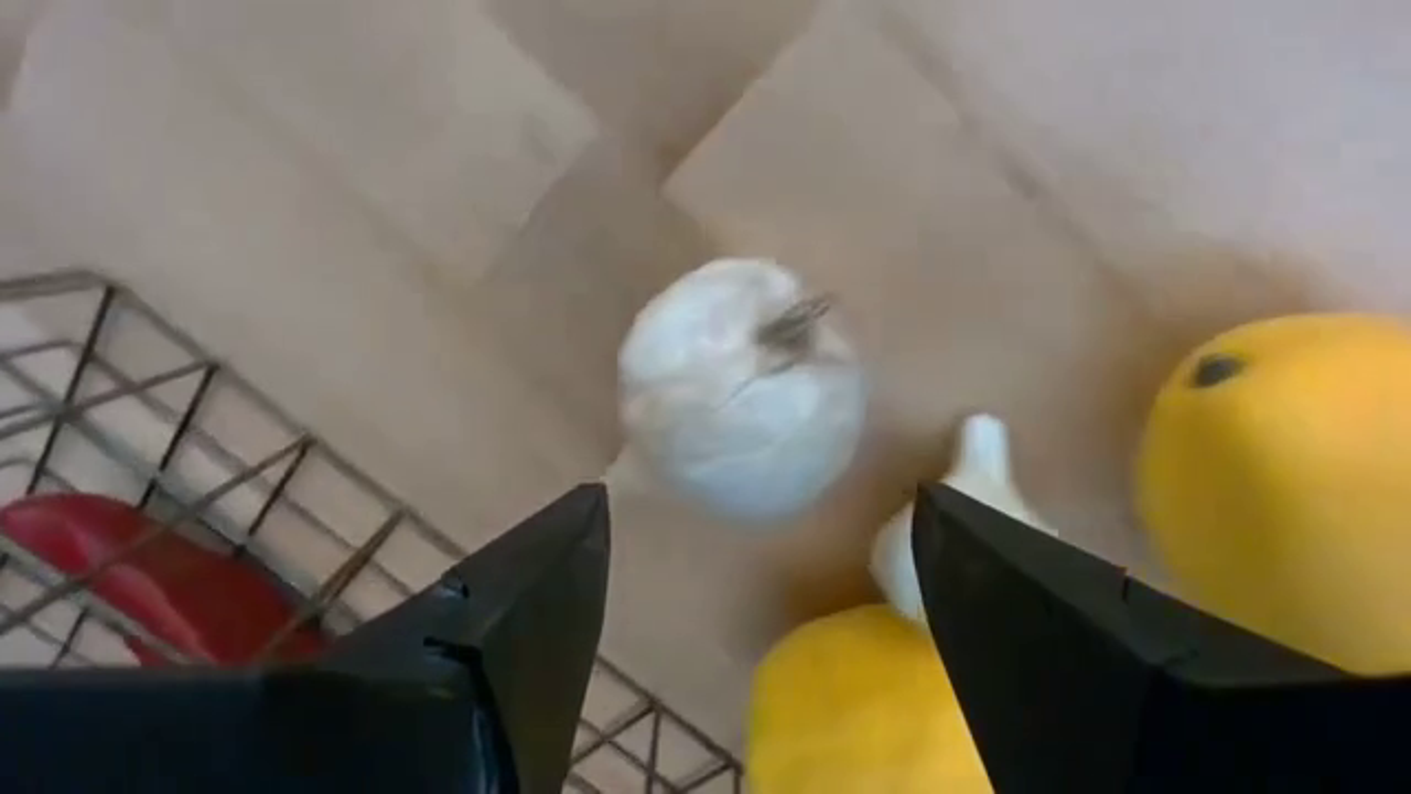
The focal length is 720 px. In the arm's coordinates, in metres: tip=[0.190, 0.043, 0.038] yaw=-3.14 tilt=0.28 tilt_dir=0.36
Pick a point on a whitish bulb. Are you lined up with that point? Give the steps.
Whitish bulb: pixel (739, 413)
Where the gripper would land: (808, 407)
Error right in the image: about -0.007 m
Error up in the image: about 0.013 m
Image right, in the arm's axes = (cos(yaw), sin(yaw)) = (cos(-3.14), sin(-3.14)) = (-1.000, -0.002)
Image up, in the arm's axes = (-sin(yaw), cos(yaw)) = (0.002, -1.000)
Move = error right * image right + error up * image up = -0.007 * (-1.000, -0.002) + 0.013 * (0.002, -1.000) = (0.007, -0.013) m
Goal = tip + move = (0.190, 0.043) + (0.007, -0.013) = (0.197, 0.030) m
Distance to move = sqrt(0.007^2 + (-0.013)^2) = 0.015 m
Lined up (within 0.02 m)? 0.015 < 0.02, so yes
